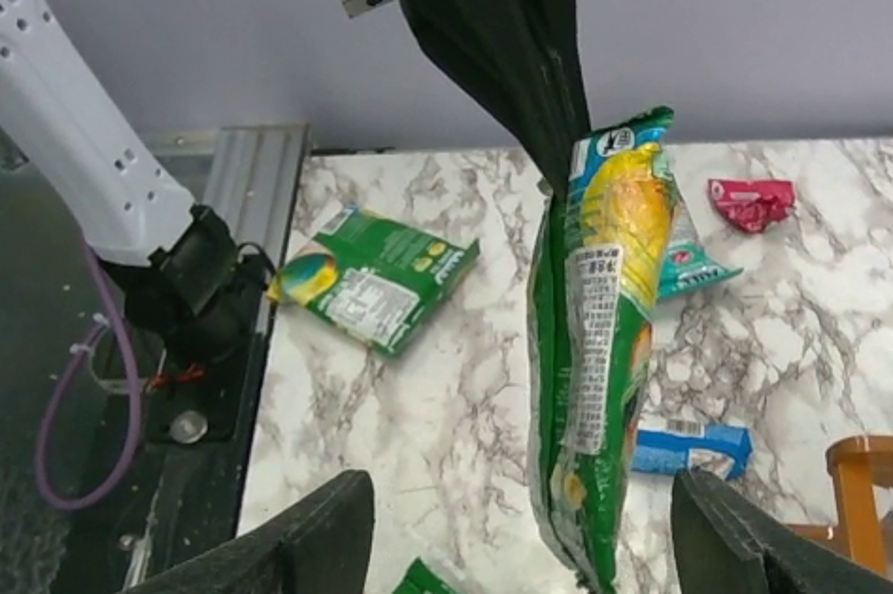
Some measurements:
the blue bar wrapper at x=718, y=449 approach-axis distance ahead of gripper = 9.9in.
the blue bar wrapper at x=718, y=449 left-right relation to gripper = Right.
